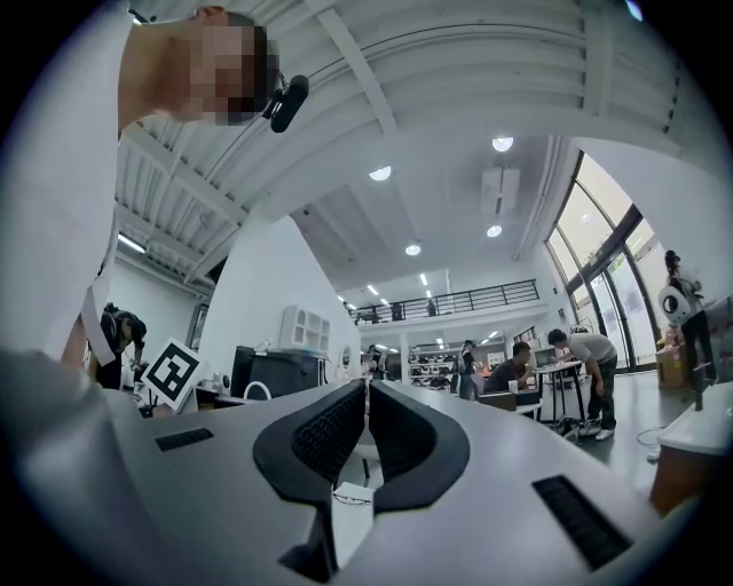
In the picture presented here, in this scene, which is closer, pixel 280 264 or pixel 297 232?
pixel 280 264

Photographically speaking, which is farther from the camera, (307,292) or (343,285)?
(343,285)

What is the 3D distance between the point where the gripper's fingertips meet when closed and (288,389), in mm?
1275

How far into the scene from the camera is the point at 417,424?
2.49 inches

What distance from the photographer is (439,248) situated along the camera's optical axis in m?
5.532

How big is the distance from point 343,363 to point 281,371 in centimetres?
278.8

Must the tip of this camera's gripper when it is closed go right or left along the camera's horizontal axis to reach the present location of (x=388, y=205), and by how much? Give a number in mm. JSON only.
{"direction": "right", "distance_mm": 599}

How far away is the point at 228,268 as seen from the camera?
4.179ft

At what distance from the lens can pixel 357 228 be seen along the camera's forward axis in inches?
207.29

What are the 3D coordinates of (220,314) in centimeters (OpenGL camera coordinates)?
(-119.1, -15.0, -114.1)

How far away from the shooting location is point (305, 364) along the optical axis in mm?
1200

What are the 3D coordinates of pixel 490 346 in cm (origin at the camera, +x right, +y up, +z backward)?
(438.8, -181.6, -528.9)

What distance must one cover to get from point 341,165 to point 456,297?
18.420 feet

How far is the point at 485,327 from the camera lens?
5017 mm

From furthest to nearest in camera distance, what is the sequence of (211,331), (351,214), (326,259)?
(326,259) > (351,214) > (211,331)

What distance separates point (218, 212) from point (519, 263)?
790.4 cm

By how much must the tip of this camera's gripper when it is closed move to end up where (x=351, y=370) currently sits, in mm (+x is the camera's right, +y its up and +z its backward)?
(-402, -1746, -3840)

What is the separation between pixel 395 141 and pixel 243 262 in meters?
1.653

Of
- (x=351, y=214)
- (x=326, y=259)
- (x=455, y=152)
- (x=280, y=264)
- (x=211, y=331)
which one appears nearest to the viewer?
(x=211, y=331)

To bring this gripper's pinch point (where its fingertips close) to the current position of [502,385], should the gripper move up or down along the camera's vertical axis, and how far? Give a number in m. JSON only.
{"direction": "down", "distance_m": 0.998}

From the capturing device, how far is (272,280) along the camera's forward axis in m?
2.473

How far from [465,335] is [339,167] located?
19.450 ft

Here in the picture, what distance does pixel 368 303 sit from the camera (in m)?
6.745

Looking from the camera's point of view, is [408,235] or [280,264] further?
[408,235]

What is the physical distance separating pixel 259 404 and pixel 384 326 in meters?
5.994

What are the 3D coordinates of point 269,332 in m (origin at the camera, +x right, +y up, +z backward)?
(-1.427, -0.537, -2.281)

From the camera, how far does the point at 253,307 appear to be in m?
2.091
